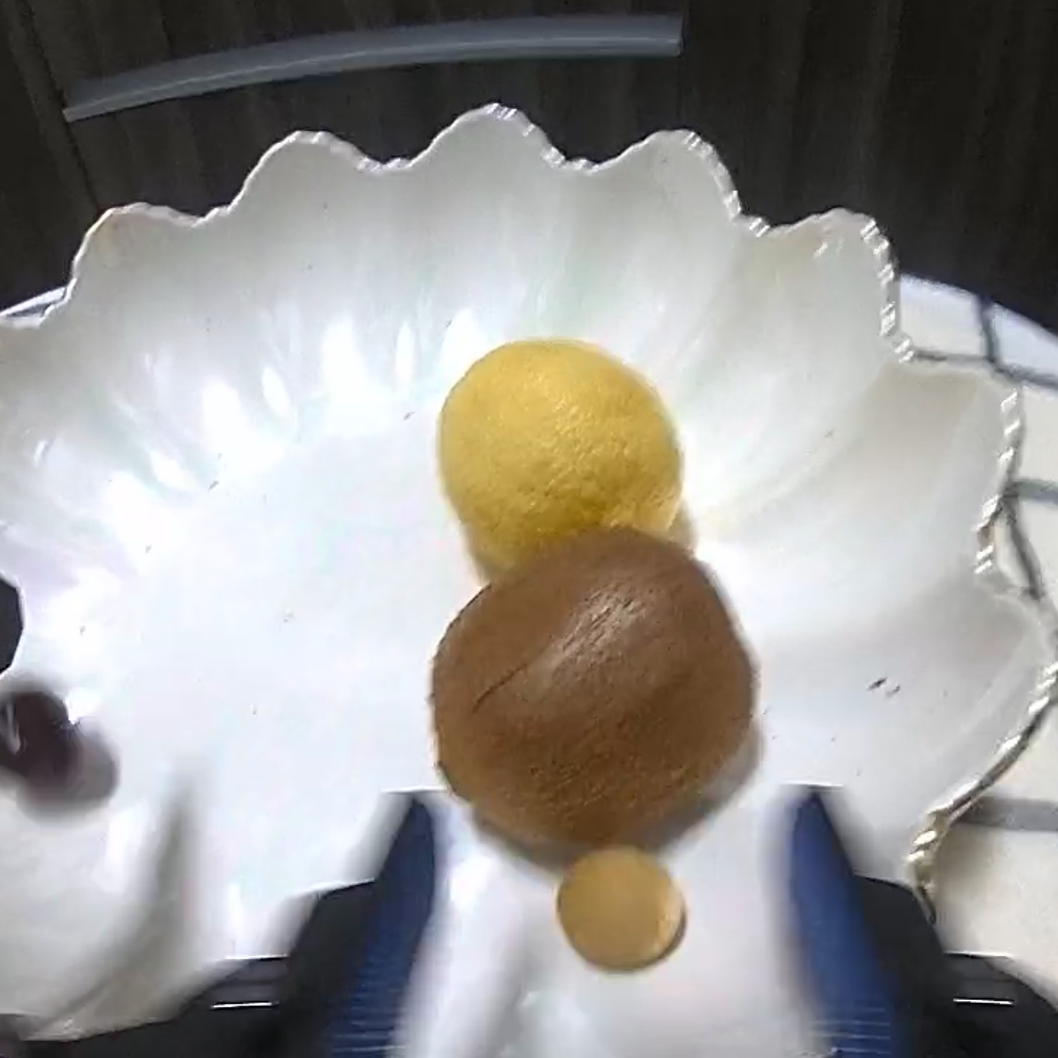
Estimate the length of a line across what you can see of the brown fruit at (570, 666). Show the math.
Actual size ≈ 5.4 cm
Edges: (512, 572), (664, 818)
Size in pixels = √((664 - 512)² + (818 - 572)²) = 289 px
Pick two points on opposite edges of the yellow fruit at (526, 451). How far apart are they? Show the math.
Actual size ≈ 5.3 cm
Edges: (439, 471), (668, 419)
Size in pixels = √((668 - 439)² + (471 - 419)²) = 235 px
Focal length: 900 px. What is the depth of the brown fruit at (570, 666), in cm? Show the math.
Distance from the camera = focal length · actual size / size in pixels = 900 · 5.4 / 289 = 16.8 cm
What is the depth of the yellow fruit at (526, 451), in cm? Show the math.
Distance from the camera = focal length · actual size / size in pixels = 900 · 5.3 / 235 = 20.3 cm
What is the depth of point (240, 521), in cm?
24.2
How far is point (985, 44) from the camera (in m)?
0.606
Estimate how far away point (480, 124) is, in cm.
25.0
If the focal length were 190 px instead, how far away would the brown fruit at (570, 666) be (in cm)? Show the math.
Distance from the camera = focal length · actual size / size in pixels = 190 · 5.4 / 289 = 3.6 cm
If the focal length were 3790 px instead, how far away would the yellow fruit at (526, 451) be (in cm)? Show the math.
Distance from the camera = focal length · actual size / size in pixels = 3790 · 5.3 / 235 = 85.5 cm
